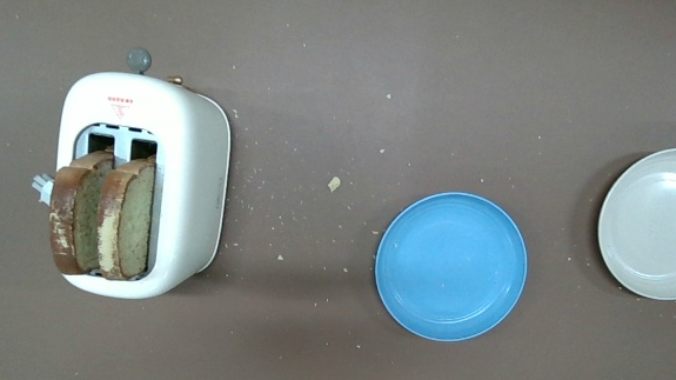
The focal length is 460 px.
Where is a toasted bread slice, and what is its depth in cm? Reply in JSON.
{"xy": [125, 214], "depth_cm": 38.7}
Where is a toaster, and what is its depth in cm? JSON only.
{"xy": [140, 117], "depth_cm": 43.1}
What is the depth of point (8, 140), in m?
0.593
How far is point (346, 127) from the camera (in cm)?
59.1
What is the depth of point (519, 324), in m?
0.631
